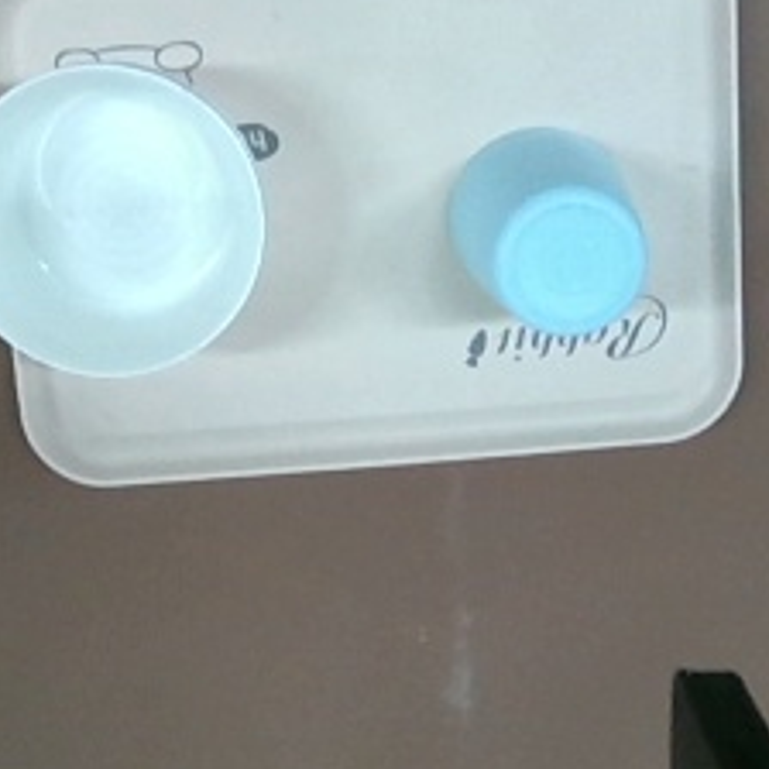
What would you say the width of the light blue cup at 544,224 is in meters? ~0.064 m
Estimate depth: the light blue cup at 544,224. (Unit: meters) ~0.464 m
What's the distance to the tray at 369,63 from the camera position in meters? ~0.544 m
